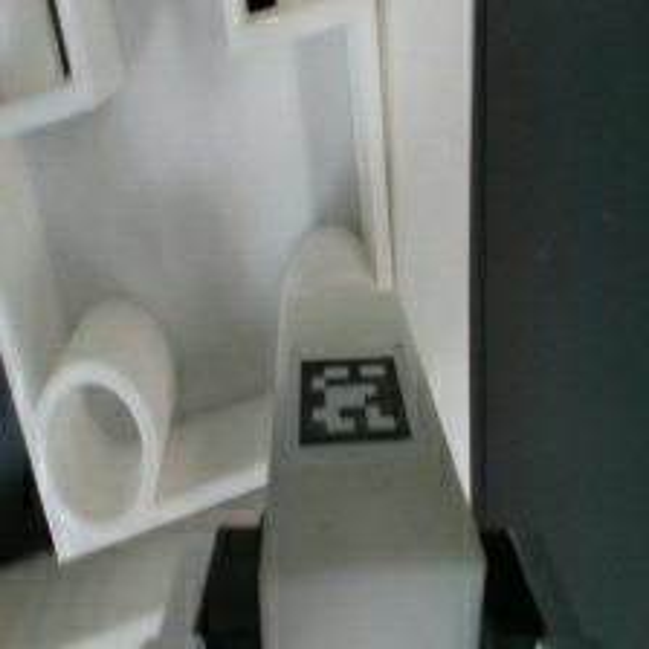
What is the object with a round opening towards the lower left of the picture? It is a white, hollow cylinder resembling a short tube.
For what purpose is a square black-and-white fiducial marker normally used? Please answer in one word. Tracking
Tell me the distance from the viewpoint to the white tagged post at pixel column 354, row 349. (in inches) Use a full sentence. From the lens, the white tagged post at pixel column 354, row 349 is about 3.6 inches away.
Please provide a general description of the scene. The photograph looks closely upon several pale, plain objects, including a shallow tray-like structure with raised edges and cylindrical forms. A light-coloured block bearing a black-and-white printed marker extends from the bottom of the view, with dark parts on either side of it. A dark, flat surface fills the right side of the picture.
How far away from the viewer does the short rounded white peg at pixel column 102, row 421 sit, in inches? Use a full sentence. The short rounded white peg at pixel column 102, row 421 sits 5.7 inches from the camera.
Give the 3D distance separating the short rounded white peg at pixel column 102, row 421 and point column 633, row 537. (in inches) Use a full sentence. Point column 633, row 537 lies at a distance from the short rounded white peg at pixel column 102, row 421 of about 8.4 inches.
